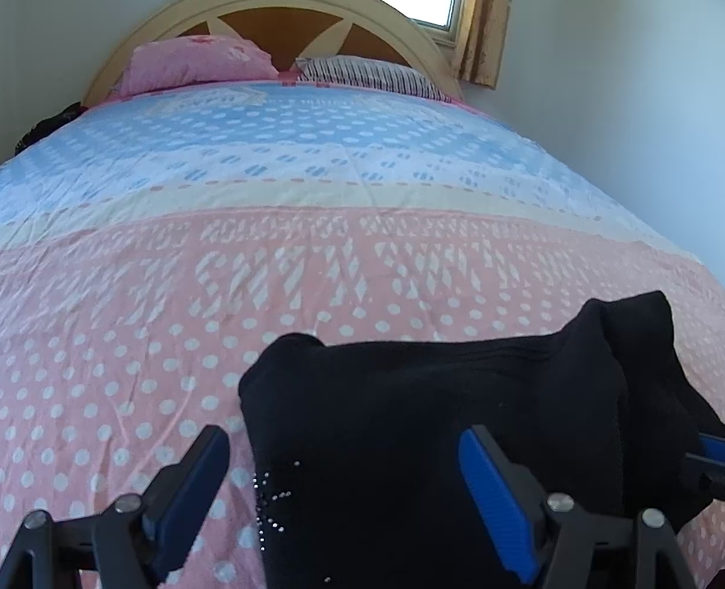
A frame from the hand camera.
**Question:** Tell me how far into the scene the pink polka-dot bedspread at [89, 347] sits, measured from the camera. Measure in m. Digits only. If it isn't there, say 'NOT_FOUND'.
**Answer:** 0.183

**Question:** distance camera the spot at [506, 113]
Measure in m. Digits only.
**Answer:** 1.805

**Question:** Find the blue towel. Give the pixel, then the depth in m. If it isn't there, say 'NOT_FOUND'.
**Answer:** NOT_FOUND

